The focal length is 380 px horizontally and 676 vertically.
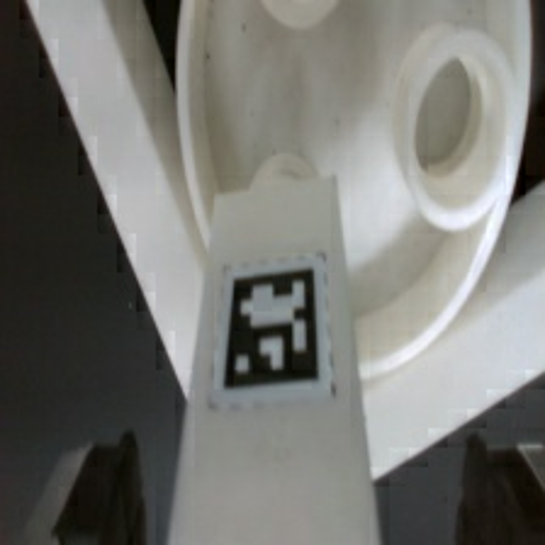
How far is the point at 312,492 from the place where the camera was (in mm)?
68

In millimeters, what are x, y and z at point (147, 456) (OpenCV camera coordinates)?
(-60, 49, 179)

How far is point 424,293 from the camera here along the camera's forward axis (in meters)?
0.136

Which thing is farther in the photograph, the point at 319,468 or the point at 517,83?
the point at 517,83

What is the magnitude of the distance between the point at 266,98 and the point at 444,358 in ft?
0.253

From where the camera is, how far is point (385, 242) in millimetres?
141

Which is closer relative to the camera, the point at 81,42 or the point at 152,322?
the point at 81,42

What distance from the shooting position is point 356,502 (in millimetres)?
67

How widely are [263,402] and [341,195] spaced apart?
0.073m

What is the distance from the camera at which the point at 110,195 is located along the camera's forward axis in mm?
121

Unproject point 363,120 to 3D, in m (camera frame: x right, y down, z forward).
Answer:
(0.030, -0.029, 0.132)

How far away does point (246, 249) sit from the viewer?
4.03 inches

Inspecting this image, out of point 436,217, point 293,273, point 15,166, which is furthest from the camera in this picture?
point 15,166

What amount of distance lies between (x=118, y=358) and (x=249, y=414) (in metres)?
0.111

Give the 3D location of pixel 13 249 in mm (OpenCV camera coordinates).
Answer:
(-109, -4, 160)

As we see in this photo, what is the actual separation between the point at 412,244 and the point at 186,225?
0.263 feet

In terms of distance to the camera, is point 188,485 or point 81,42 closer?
point 188,485

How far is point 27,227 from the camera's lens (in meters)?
0.158

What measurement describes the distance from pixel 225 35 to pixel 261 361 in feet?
0.238

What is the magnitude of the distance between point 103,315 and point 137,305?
0.015 metres

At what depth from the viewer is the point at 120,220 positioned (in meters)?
0.123

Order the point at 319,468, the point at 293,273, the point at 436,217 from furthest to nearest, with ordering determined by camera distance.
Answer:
the point at 436,217 → the point at 293,273 → the point at 319,468

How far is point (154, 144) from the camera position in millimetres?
117
